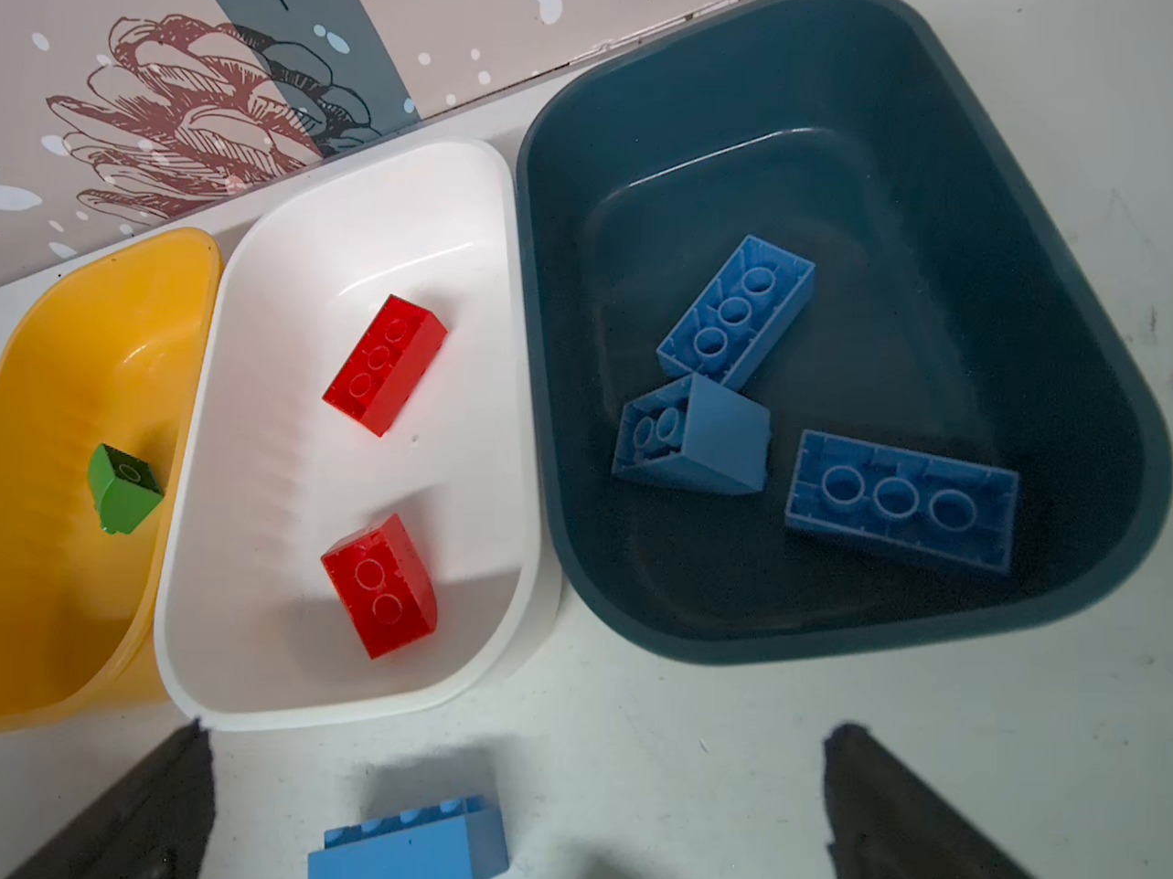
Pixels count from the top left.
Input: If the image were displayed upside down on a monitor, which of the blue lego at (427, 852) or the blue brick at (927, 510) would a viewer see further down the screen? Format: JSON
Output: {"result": "the blue brick"}
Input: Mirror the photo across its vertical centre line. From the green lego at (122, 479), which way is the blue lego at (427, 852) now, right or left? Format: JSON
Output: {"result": "left"}
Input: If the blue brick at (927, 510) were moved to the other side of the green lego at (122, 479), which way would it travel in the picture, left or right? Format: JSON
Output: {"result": "left"}
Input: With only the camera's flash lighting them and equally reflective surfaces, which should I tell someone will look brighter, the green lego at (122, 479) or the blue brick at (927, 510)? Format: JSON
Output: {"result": "the blue brick"}
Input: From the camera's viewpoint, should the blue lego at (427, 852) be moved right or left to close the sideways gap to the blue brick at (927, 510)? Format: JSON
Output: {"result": "right"}
